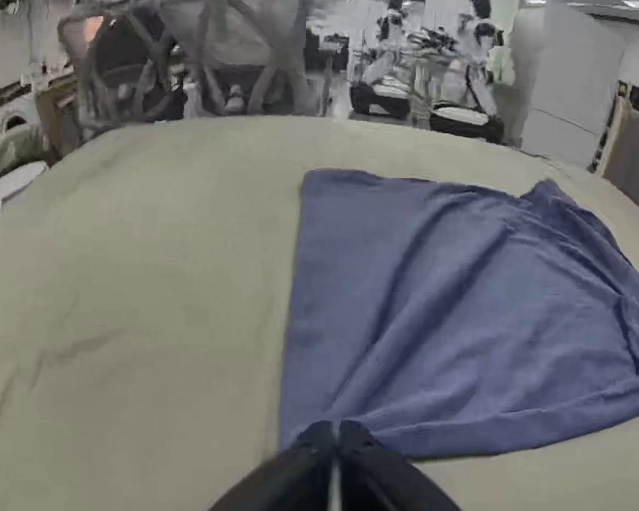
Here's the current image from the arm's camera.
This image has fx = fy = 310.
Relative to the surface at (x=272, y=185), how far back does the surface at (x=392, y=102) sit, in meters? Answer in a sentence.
Behind the surface at (x=272, y=185), at a greater camera distance, sits the surface at (x=392, y=102), by 2.74 meters.
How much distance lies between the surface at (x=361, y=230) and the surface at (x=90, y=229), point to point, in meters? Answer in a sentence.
A string stretched from the surface at (x=361, y=230) to the surface at (x=90, y=229) would measure 0.39 meters.
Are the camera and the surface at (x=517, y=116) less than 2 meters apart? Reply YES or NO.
NO
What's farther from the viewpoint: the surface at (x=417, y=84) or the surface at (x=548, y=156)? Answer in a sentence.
Measured from the camera, the farther of the surface at (x=417, y=84) and the surface at (x=548, y=156) is the surface at (x=417, y=84).
